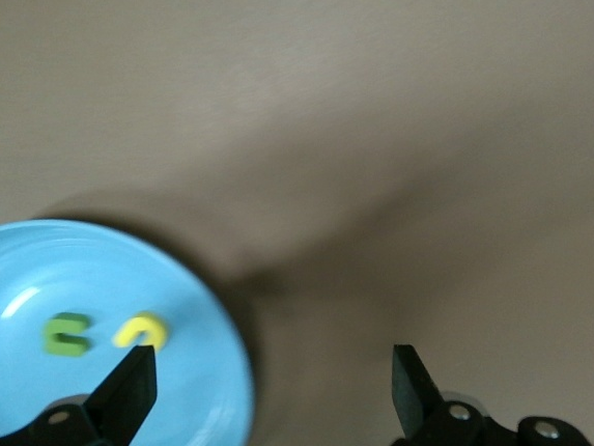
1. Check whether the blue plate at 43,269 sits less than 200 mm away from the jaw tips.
yes
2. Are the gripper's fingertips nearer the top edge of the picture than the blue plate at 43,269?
no
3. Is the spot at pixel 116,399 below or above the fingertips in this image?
below
